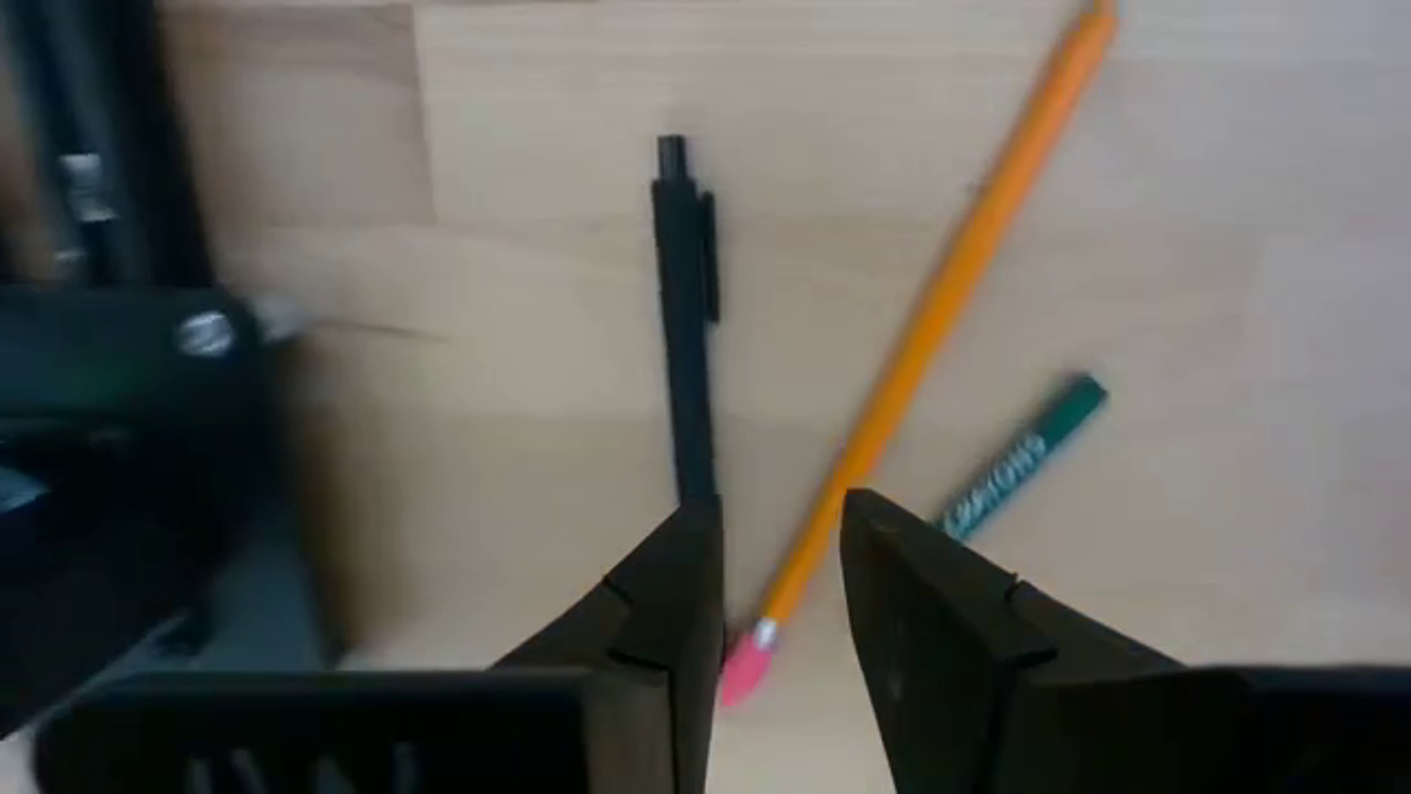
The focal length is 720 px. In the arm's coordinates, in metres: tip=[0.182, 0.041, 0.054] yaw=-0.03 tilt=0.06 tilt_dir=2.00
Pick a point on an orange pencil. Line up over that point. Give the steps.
Orange pencil: pixel (949, 287)
Going straight down, the gripper lands at: (761, 401)
Gap right in the image ≈ 0.042 m
Gap up in the image ≈ 0.029 m
Image right, in the arm's axes = (cos(yaw), sin(yaw)) = (cos(-0.03), sin(-0.03)) = (1.000, -0.030)
Image up, in the arm's axes = (-sin(yaw), cos(yaw)) = (0.030, 1.000)
Move = gap right × image right + gap up × image up = 0.042 × (1.000, -0.030) + 0.029 × (0.030, 1.000) = (0.043, 0.028) m
Goal = tip + move = (0.182, 0.041) + (0.043, 0.028) = (0.225, 0.069) m
Distance to move = √(0.043² + 0.028²) = 0.051 m
Lined up already (within 0.02 m)? 0.051 ≥ 0.02, so no
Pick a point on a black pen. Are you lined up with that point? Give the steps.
Black pen: pixel (686, 331)
Going straight down, the gripper lands at: (761, 401)
Gap right in the image ≈ -0.018 m
Gap up in the image ≈ 0.018 m
Image right, in the arm's axes = (cos(yaw), sin(yaw)) = (cos(-0.03), sin(-0.03)) = (1.000, -0.030)
Image up, in the arm's axes = (-sin(yaw), cos(yaw)) = (0.030, 1.000)
Move = gap right × image right + gap up × image up = -0.018 × (1.000, -0.030) + 0.018 × (0.030, 1.000) = (-0.017, 0.019) m
Goal = tip + move = (0.182, 0.041) + (-0.017, 0.019) = (0.165, 0.060) m
Distance to move = √((-0.017)² + 0.019²) = 0.025 m
Lined up (within 0.02 m)? 0.025 ≥ 0.02, so no
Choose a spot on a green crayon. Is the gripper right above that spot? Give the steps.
Green crayon: pixel (1019, 459)
Going straight down, the gripper lands at: (761, 401)
Gap right in the image ≈ 0.063 m
Gap up in the image ≈ -0.012 m
Image right, in the arm's axes = (cos(yaw), sin(yaw)) = (cos(-0.03), sin(-0.03)) = (1.000, -0.030)
Image up, in the arm's axes = (-sin(yaw), cos(yaw)) = (0.030, 1.000)
Move = gap right × image right + gap up × image up = 0.063 × (1.000, -0.030) + (-0.012) × (0.030, 1.000) = (0.063, -0.014) m
Goal = tip + move = (0.182, 0.041) + (0.063, -0.014) = (0.245, 0.027) m
Distance to move = √(0.063² + (-0.014)²) = 0.065 m
Lined up (within 0.02 m)? 0.065 ≥ 0.02, so no
